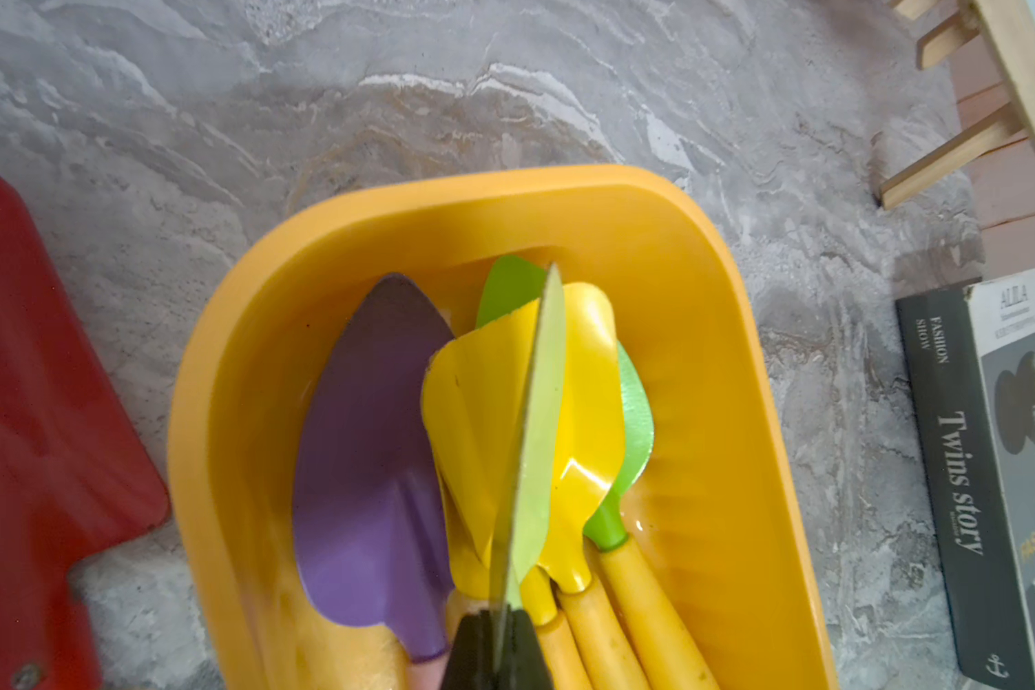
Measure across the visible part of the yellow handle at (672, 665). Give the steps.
Physical span ≈ 2.2 cm
Endpoints: (649, 678), (700, 651)
Span in the image = sqrt((700 - 649)^2 + (678 - 651)^2) = 58 px
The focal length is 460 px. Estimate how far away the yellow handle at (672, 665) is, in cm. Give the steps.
Depth = focal length * physical span / span in the image = 460 * 2.2 / 58 = 17.4 cm
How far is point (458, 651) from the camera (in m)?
0.080
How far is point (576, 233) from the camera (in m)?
0.152
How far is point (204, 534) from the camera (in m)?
0.077
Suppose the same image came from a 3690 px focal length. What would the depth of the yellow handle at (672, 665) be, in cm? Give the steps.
Depth = focal length * physical span / span in the image = 3690 * 2.2 / 58 = 140.0 cm
